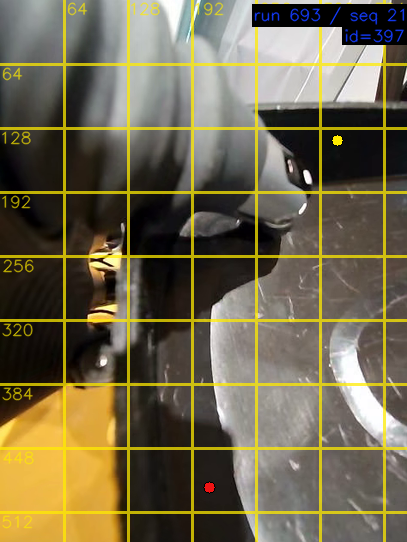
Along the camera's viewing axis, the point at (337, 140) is 99 mm out.
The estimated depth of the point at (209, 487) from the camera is 75 mm.
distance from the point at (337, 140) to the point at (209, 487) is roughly 127 mm
